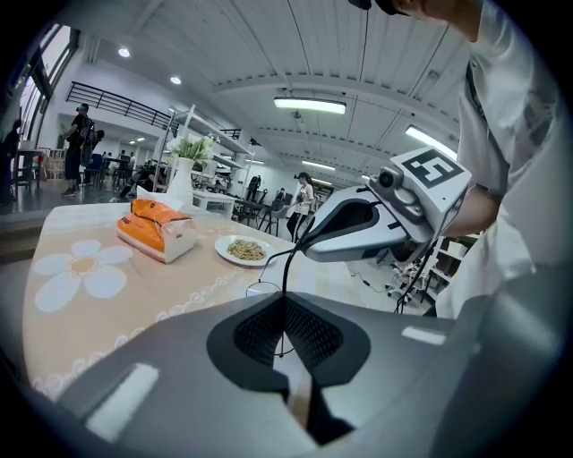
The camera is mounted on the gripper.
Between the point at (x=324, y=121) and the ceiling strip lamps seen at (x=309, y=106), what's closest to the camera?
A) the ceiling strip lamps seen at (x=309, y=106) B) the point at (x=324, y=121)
A) the ceiling strip lamps seen at (x=309, y=106)

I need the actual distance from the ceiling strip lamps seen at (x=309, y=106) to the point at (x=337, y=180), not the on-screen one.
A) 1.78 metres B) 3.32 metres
B) 3.32 metres

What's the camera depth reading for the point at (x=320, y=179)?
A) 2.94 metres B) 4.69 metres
B) 4.69 metres

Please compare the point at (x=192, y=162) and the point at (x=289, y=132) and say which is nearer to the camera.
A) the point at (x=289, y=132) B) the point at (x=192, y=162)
B) the point at (x=192, y=162)

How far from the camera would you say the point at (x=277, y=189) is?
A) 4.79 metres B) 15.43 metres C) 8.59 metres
A) 4.79 metres

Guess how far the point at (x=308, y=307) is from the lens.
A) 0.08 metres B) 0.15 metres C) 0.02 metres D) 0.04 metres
A) 0.08 metres

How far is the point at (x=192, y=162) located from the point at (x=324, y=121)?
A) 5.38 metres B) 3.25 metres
B) 3.25 metres

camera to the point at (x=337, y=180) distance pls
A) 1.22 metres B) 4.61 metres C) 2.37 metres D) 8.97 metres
B) 4.61 metres

